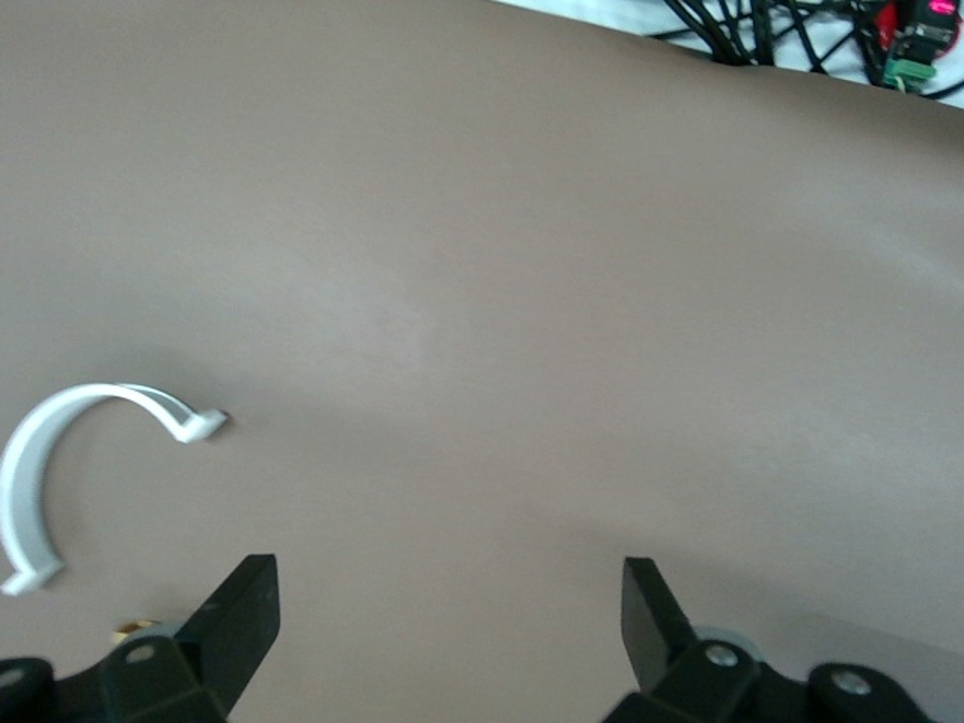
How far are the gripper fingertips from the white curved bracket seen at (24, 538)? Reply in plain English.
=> The white curved bracket seen at (24, 538) lies roughly 0.424 m from the fingertips.
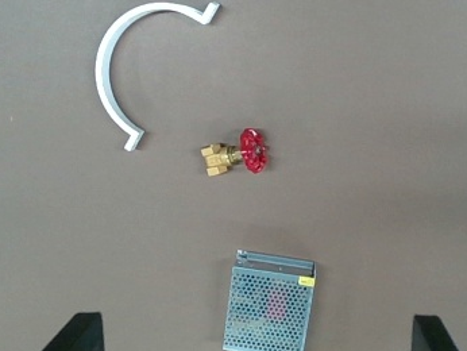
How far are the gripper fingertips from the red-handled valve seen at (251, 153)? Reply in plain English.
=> The red-handled valve seen at (251, 153) lies roughly 0.431 m from the fingertips.
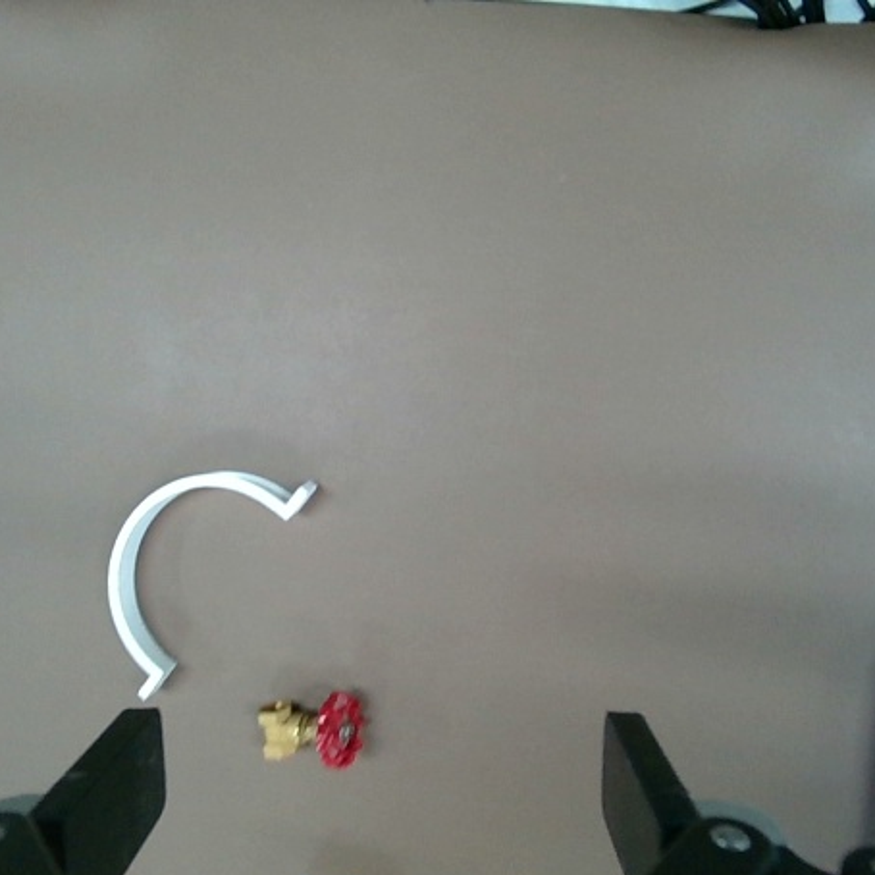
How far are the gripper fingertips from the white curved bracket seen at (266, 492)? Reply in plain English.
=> The white curved bracket seen at (266, 492) lies roughly 0.374 m from the fingertips.
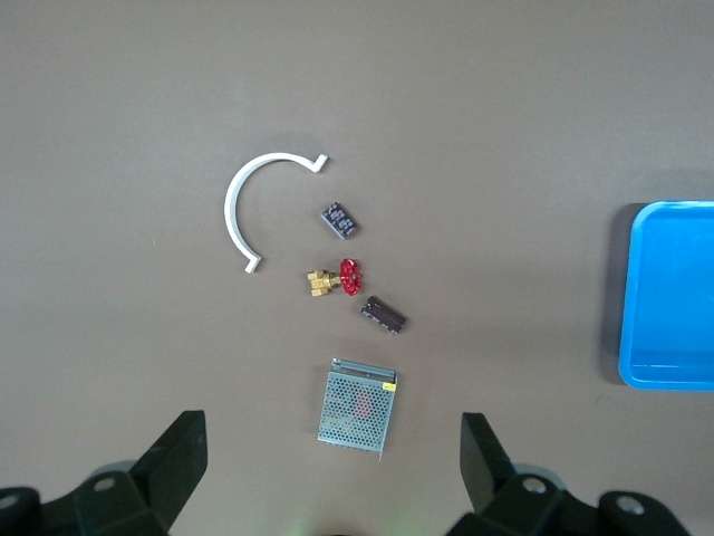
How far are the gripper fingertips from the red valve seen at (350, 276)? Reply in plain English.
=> The red valve seen at (350, 276) lies roughly 0.437 m from the fingertips.
